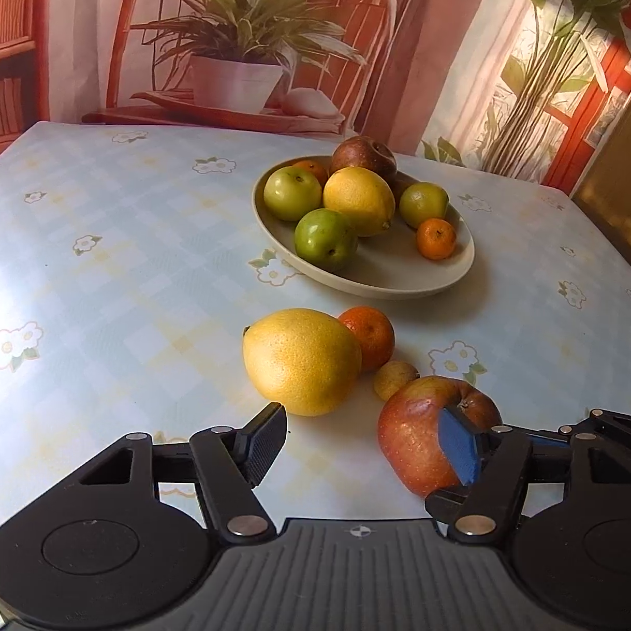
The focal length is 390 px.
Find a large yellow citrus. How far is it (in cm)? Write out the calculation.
Pixel: (301, 358)
Edge pixels: (249, 327), (351, 388)
Apparent size = sqrt((351 - 249)**2 + (388 - 327)**2) = 119 px
Real size ~ 6.0 cm
Depth = focal length * real size / apparent size = 390 * 6.0 / 119 = 19.7 cm
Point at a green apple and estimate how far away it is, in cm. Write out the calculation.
Pixel: (292, 192)
Edge pixels: (267, 207), (316, 177)
Apparent size = sqrt((316 - 267)**2 + (207 - 177)**2) = 57 px
Real size ~ 4.6 cm
Depth = focal length * real size / apparent size = 390 * 4.6 / 57 = 31.5 cm
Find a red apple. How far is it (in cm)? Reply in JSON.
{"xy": [408, 423], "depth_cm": 18.0}
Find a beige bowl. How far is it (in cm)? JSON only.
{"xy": [387, 267], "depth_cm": 31.4}
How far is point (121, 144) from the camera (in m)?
0.346
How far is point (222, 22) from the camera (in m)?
0.394
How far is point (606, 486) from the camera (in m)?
0.062
